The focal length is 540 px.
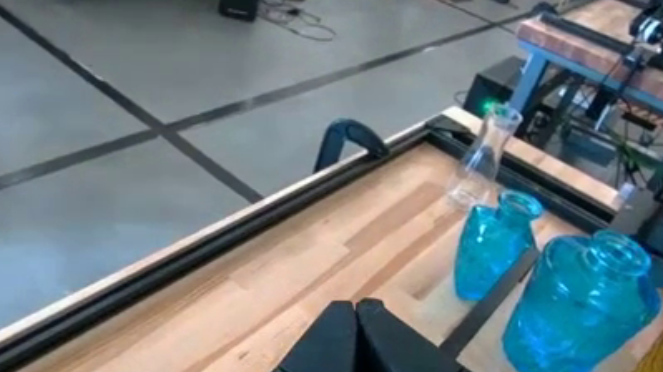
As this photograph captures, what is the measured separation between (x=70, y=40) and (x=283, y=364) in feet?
10.517

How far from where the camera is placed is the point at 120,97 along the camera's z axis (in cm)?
250.8

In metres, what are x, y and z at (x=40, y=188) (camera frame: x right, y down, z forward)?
(-1.021, 0.009, 1.847)

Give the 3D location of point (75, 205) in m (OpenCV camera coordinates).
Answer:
(-0.884, 0.066, 1.819)

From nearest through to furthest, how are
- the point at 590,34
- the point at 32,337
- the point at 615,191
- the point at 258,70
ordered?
the point at 32,337
the point at 615,191
the point at 590,34
the point at 258,70

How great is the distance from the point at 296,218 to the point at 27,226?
138.9 cm

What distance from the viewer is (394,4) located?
16.289ft

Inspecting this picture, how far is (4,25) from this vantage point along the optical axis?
281.6 cm

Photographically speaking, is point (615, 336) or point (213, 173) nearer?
point (615, 336)

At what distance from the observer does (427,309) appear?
58.3 cm

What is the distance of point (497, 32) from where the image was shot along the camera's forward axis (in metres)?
5.020

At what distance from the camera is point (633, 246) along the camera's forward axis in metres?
0.320

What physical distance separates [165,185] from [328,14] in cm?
265.9

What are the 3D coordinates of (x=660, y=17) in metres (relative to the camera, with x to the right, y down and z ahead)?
(0.912, -0.464, 1.564)

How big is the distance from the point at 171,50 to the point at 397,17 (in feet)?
7.381

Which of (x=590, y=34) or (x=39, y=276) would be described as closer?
(x=39, y=276)

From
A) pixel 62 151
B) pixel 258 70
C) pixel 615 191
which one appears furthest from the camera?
pixel 258 70

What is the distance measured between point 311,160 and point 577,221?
173.6 centimetres

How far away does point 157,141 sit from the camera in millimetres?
2270

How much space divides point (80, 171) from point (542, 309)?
1.982 m

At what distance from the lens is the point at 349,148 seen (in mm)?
992

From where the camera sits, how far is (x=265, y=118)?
2677 mm
